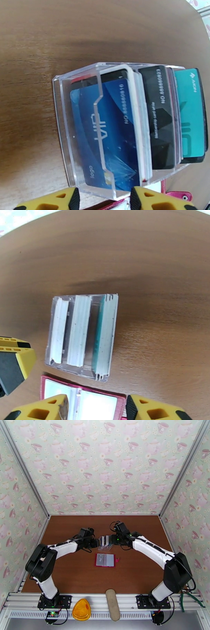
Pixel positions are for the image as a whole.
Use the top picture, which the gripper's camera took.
The 3D distance between the thin rectangular plastic credit cards @ x=135, y=152 and the black card @ x=160, y=121 comes to 3 centimeters.
The black card @ x=160, y=121 appears at a camera distance of 11 centimeters.
The spot at pixel x=84, y=14 sits deeper in the scene than the thin rectangular plastic credit cards @ x=135, y=152, by 5 centimeters.
The camera's distance to the blue card @ x=110, y=137 comes out to 11 centimeters.
Relative to the camera, the teal card @ x=190, y=118 sits at a depth of 13 centimeters.
The estimated depth of the spot at pixel x=204, y=193 from the camera is 33 centimeters.
From the lens, the spot at pixel x=108, y=19 is about 17 centimeters away.
The camera is separated from the spot at pixel x=90, y=143 by 12 centimeters.
